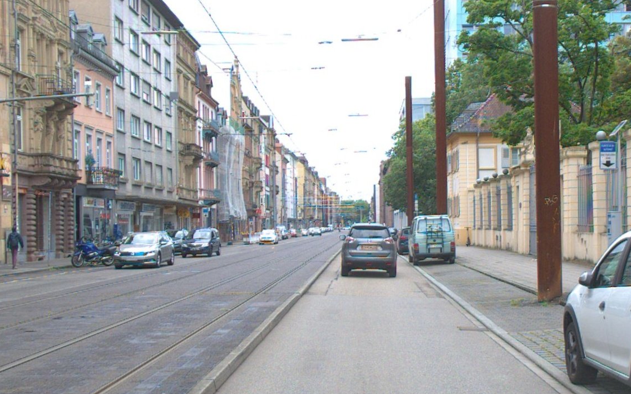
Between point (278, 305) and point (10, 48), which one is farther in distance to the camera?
point (10, 48)

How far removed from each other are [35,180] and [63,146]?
6.00 m

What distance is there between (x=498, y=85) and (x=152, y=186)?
32811 mm

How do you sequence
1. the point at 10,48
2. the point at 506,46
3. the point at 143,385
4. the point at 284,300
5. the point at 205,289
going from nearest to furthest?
the point at 143,385 < the point at 284,300 < the point at 205,289 < the point at 10,48 < the point at 506,46

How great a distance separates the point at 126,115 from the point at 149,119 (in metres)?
7.08

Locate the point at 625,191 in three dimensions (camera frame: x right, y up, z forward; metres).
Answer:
(9.27, 0.15, 26.37)

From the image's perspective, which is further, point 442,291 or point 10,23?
point 10,23

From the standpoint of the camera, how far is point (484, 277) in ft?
88.5

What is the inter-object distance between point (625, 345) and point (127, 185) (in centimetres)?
5835

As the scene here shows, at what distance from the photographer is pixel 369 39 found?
41.2 metres

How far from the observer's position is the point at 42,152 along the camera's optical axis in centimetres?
4704

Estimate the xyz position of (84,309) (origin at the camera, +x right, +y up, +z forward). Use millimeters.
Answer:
(-4167, -1949, 16575)

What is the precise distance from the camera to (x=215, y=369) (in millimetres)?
9016

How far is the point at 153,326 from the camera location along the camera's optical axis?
13338mm

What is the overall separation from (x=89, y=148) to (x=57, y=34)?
8.01 m

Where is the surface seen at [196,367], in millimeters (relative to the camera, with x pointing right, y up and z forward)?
(-1215, -1669, 9276)

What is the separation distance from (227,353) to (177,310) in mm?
5888

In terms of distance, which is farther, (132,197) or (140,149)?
(140,149)

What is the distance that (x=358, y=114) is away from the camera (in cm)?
7272

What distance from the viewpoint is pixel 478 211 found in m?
59.2

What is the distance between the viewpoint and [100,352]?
35.0 feet

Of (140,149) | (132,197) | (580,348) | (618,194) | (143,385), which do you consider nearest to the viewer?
(143,385)

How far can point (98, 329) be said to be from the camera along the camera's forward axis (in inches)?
527
